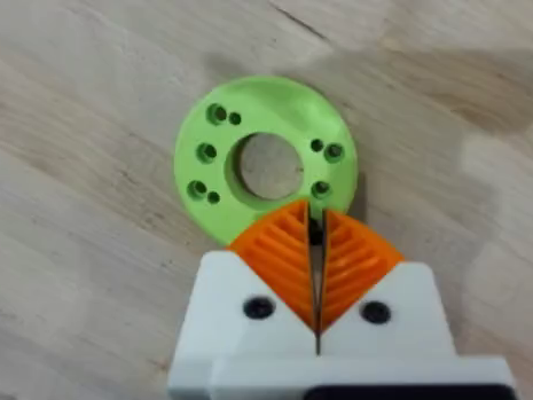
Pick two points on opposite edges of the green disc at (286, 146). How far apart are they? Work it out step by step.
Real size: about 8.9 cm
Edges: (176, 177), (348, 129)
Apparent size = sqrt((348 - 176)^2 + (177 - 129)^2) = 179 px
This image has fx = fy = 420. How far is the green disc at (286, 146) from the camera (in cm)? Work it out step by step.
Distance = focal length * real size / apparent size = 420 * 8.9 / 179 = 20.9 cm
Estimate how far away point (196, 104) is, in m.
0.223
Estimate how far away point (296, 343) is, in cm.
9.9
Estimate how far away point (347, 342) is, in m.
0.101
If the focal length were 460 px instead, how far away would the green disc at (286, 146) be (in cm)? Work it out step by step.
Distance = focal length * real size / apparent size = 460 * 8.9 / 179 = 22.9 cm
